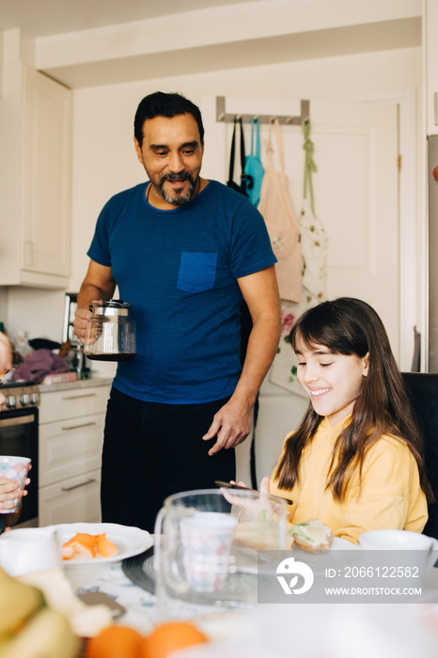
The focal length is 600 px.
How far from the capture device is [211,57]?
292cm

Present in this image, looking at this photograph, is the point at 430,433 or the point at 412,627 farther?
the point at 430,433

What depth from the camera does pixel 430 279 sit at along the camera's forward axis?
2.20m

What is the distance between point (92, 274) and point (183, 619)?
1.53 meters

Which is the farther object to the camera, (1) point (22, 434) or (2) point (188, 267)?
(1) point (22, 434)

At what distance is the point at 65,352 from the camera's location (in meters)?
3.15

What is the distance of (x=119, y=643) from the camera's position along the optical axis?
0.43m

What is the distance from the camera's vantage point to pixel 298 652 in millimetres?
420

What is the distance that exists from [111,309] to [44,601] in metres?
1.13

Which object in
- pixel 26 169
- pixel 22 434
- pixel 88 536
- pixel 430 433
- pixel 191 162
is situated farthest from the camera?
pixel 26 169

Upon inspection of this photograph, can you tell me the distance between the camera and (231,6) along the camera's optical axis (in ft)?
8.96

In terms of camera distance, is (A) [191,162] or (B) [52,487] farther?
(B) [52,487]

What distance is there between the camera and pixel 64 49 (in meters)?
3.00

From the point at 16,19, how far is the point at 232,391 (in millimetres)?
2279

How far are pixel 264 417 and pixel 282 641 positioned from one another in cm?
238

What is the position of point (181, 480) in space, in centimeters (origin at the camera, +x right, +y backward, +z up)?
(-10, -162, -41)

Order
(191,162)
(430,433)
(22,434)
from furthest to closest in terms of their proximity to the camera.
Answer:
(22,434), (191,162), (430,433)

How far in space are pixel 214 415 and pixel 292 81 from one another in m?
2.01

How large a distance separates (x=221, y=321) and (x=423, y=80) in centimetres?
132

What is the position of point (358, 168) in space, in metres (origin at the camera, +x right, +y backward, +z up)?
(0.65, -2.81, 0.75)

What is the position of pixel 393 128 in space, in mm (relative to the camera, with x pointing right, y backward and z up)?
(803, -2783, 924)

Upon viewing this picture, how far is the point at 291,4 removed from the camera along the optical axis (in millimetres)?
2637

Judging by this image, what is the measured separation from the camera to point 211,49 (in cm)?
283
